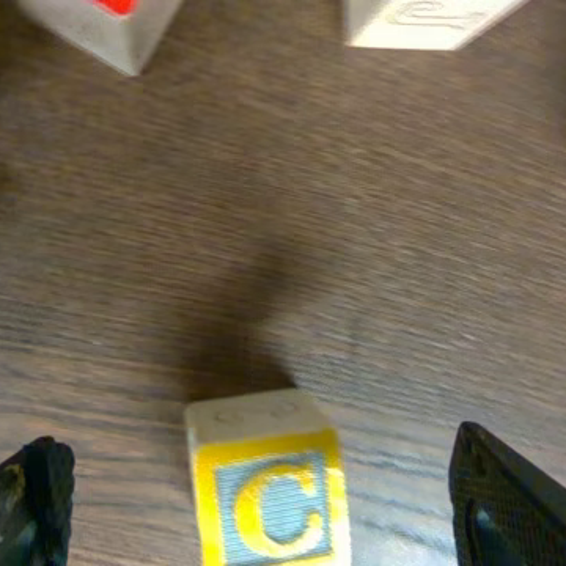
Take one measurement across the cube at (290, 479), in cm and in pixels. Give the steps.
Physical size ≈ 3.1 cm
Edge pixels: (193, 491), (343, 473)
Size in pixels = √((343 − 193)² + (491 − 473)²) = 151 px
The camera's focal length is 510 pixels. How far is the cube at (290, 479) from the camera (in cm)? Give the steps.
Distance = focal length × physical size ÷ size in pixels = 510 × 3.1 ÷ 151 = 10.5 cm
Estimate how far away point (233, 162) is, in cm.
12.8
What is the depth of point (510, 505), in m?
0.072
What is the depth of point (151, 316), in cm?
12.6
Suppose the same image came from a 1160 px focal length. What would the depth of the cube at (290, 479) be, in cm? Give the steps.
Distance = focal length × physical size ÷ size in pixels = 1160 × 3.1 ÷ 151 = 23.8 cm
